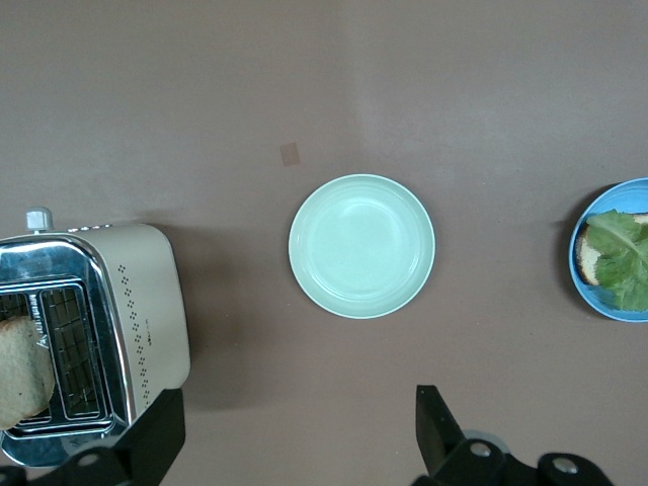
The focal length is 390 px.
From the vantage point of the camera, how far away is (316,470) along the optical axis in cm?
60.6

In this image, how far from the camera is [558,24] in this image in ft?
1.695

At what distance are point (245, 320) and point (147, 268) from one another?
16.5cm

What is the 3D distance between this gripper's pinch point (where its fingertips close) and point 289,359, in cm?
43.5

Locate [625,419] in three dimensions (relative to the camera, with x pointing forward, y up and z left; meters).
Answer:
(0.583, -0.258, -0.446)

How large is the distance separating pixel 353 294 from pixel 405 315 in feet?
0.273

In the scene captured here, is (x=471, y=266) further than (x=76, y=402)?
Yes

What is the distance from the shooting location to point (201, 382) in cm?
59.2

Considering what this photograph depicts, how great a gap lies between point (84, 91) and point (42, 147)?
0.101 meters

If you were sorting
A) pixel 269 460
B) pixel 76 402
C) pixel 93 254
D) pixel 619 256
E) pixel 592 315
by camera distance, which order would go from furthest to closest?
pixel 269 460 > pixel 592 315 > pixel 619 256 > pixel 76 402 > pixel 93 254

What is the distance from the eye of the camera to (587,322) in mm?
565

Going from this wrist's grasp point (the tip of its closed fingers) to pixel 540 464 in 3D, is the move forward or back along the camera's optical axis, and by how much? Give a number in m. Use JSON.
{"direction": "back", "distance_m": 0.064}

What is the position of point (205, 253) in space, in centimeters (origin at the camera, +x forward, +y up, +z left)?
(56.6, -0.9, 17.6)

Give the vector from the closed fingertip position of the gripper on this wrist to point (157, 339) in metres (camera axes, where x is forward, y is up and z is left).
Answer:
(0.308, -0.050, 0.195)

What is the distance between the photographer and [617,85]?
1.719 ft

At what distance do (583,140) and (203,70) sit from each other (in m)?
0.530

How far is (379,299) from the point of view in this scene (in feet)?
1.823

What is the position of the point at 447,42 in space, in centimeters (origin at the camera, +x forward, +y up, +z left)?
(52.2, 27.5, -16.1)

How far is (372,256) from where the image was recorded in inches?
21.76

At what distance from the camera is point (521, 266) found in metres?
0.557

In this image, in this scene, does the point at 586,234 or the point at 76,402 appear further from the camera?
the point at 586,234

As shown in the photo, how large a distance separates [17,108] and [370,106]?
49.2 cm

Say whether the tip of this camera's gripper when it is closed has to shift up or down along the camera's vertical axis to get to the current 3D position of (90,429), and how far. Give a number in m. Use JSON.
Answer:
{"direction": "down", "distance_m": 0.130}

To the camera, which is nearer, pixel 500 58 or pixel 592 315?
pixel 500 58

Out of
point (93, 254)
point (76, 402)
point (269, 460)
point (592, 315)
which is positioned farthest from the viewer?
point (269, 460)

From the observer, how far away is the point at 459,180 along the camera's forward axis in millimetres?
544

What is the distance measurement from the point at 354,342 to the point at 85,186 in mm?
449
